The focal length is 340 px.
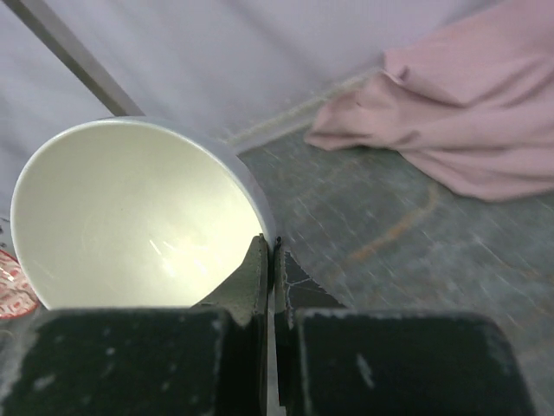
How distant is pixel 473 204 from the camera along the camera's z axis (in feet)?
0.822

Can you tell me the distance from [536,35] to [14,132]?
1.577ft

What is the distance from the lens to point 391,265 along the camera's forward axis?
24.8 centimetres

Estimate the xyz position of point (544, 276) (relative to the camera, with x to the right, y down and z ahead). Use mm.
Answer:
(167, 42, 208)

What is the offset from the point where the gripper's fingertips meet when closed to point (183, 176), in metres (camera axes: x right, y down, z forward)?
(-0.042, -0.032, 0.008)

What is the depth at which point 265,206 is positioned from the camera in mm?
137

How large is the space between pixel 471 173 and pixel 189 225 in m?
0.208

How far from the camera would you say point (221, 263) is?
17.5 centimetres

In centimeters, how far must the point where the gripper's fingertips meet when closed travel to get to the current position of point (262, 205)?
2.4

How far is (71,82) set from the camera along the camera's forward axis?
0.306 m

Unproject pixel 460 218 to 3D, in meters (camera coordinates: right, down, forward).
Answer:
(0.136, 0.007, 0.248)

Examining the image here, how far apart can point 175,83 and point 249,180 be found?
234mm

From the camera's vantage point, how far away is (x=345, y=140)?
31.8cm

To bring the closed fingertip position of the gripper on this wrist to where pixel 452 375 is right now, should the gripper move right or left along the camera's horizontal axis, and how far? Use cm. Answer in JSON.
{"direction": "right", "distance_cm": 1.8}

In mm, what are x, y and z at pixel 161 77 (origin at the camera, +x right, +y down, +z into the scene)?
(-108, -123, 315)

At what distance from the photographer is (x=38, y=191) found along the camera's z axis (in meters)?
0.141

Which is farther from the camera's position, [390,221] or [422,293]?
[390,221]

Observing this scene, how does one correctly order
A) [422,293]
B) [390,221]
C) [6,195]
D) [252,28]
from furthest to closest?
[6,195] → [252,28] → [390,221] → [422,293]

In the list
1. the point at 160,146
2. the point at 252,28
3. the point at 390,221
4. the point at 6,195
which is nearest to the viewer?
the point at 160,146

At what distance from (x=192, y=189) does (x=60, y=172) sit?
0.183 feet

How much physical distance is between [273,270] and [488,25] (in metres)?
0.312

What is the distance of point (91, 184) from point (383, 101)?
238mm

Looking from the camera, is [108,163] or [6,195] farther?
[6,195]

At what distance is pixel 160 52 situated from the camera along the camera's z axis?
29.8cm

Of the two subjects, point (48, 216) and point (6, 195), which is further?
point (6, 195)

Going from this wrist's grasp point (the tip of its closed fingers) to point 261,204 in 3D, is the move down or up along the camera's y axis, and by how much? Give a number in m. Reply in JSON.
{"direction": "up", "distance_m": 0.019}

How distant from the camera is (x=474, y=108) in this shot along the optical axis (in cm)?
26.3
